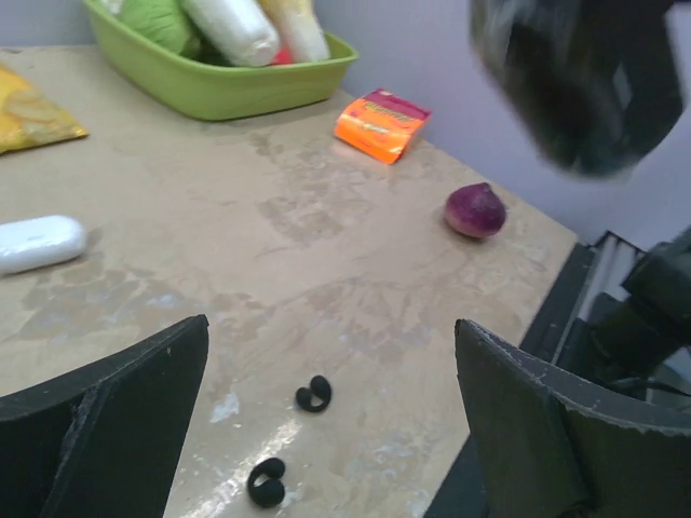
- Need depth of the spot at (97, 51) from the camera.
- Around 595mm.
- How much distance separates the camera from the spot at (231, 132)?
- Approximately 539mm.
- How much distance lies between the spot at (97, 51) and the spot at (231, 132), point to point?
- About 254mm, straight-line.
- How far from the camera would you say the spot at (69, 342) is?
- It's roughly 278mm from the lens.
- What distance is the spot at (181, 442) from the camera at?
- About 125mm.
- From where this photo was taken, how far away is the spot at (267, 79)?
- It's about 533mm away.
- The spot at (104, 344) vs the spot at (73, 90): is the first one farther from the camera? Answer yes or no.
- No.
